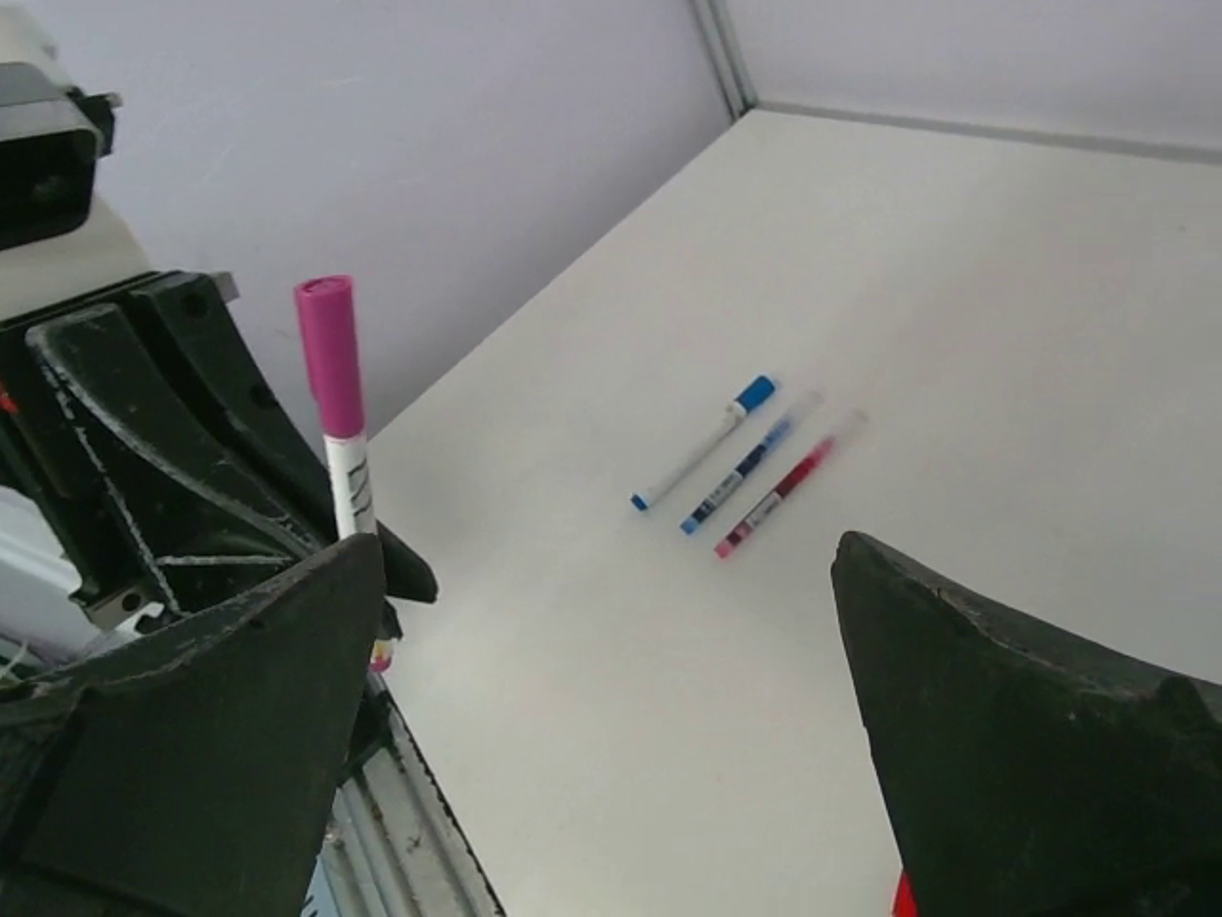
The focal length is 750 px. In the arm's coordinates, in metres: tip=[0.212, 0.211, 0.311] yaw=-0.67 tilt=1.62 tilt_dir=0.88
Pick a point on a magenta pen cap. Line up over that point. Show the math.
Magenta pen cap: pixel (329, 354)
Spot straight below the gripper: (897, 873)
Gap right in the picture ≈ -0.053 m
Gap up in the picture ≈ 0.045 m
Picture right, in the arm's axes = (cos(yaw), sin(yaw)) = (cos(-0.67), sin(-0.67)) = (0.784, -0.621)
Picture up, in the arm's axes = (-sin(yaw), cos(yaw)) = (0.621, 0.784)
Move = gap right × picture right + gap up × picture up = -0.053 × (0.784, -0.621) + 0.045 × (0.621, 0.784) = (-0.014, 0.068) m
Goal = tip + move = (0.212, 0.211) + (-0.014, 0.068) = (0.198, 0.279) m
Length of the move = √((-0.014)² + 0.068²) = 0.069 m
Lined up already (within 0.02 m)? 0.069 ≥ 0.02, so no
